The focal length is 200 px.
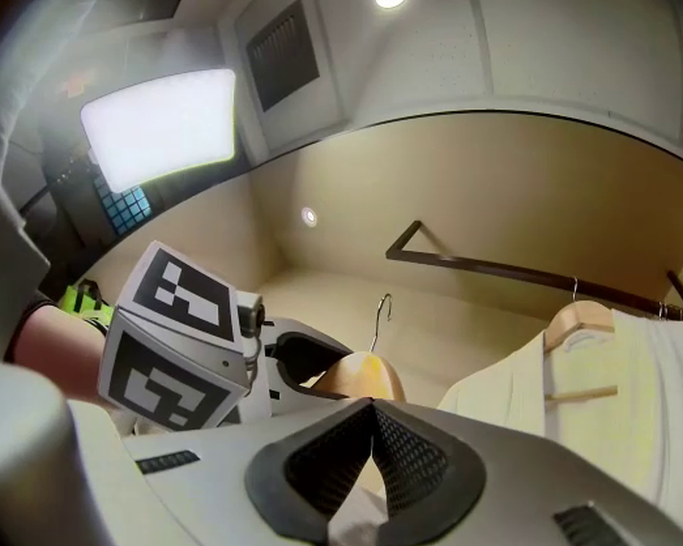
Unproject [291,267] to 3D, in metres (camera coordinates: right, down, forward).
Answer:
(-0.295, -0.037, 1.178)

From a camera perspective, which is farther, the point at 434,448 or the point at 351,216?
the point at 351,216

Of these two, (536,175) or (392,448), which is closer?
(392,448)

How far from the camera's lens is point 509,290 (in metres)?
0.47

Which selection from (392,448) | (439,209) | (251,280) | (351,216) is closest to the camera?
(392,448)

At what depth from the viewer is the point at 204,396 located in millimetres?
77

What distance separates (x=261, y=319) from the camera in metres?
0.15

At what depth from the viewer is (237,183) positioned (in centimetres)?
93.3

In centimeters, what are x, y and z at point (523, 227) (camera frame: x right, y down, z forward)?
(44.4, -12.8, 36.8)

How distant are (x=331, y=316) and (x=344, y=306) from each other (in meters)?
0.07

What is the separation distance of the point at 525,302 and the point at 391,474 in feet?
2.16

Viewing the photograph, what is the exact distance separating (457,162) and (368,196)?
11.39 inches

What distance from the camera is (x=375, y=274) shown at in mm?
809

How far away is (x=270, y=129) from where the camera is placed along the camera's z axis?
0.90 m

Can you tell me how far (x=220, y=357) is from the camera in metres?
0.09

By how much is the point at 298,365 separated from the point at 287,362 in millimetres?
13

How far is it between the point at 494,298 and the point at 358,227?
53.3 centimetres

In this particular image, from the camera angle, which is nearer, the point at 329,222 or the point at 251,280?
the point at 329,222

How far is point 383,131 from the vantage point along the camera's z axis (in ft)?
1.55

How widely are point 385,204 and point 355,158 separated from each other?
0.552 ft

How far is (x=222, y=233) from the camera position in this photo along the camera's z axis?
91.8 centimetres

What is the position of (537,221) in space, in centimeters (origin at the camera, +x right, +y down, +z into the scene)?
(46.2, -14.3, 33.6)

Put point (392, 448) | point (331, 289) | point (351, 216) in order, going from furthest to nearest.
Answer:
point (331, 289) > point (351, 216) > point (392, 448)
